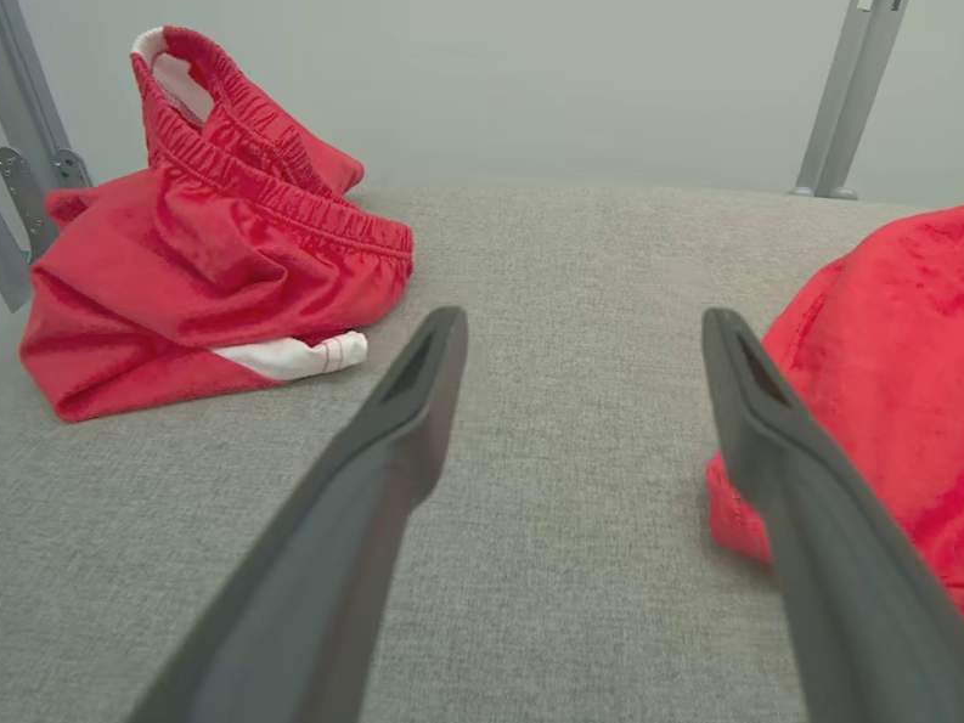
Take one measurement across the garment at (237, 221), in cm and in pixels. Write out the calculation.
Actual span ≈ 14.0 cm
Edge pixels: (132, 408), (295, 120)
Span in the image = √((295 − 132)² + (408 − 120)²) = 331 px
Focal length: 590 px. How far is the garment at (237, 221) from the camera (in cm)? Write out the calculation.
Depth = focal length × actual span ÷ span in the image = 590 × 14.0 ÷ 331 = 25.0 cm
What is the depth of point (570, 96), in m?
0.692
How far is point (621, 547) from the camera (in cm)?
19.7
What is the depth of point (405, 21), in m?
0.631
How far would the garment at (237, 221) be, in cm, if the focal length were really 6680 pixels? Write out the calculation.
Depth = focal length × actual span ÷ span in the image = 6680 × 14.0 ÷ 331 = 282.5 cm
